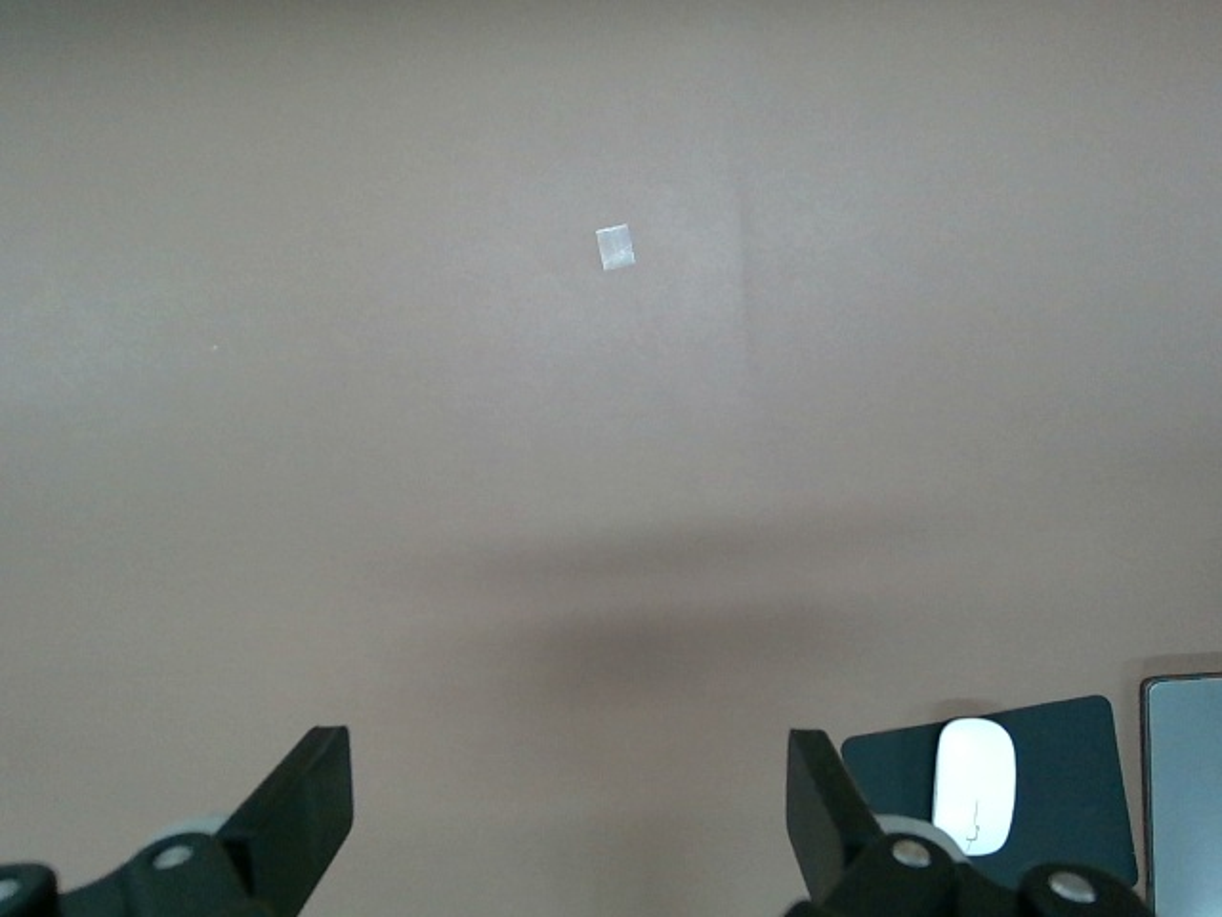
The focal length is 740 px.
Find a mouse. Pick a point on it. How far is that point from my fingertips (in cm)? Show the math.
Where the fingertips would meet: at (570, 746), depth ≈ 16.4 cm
Mouse: at (974, 784), depth ≈ 55.9 cm
Ahead = object depth - fingertip depth = 55.9 - 16.4 = 39.5 cm
Right of the fingertips ≈ 28.3 cm
Down from the fingertips ≈ 17.9 cm
Straight-line distance = √(ahead² + right² + down²) = √(39.5² + 28.3² + 17.9²) = 51.8 cm
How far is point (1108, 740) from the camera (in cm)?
56.3
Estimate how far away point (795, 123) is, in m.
0.530
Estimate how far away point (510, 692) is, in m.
0.599
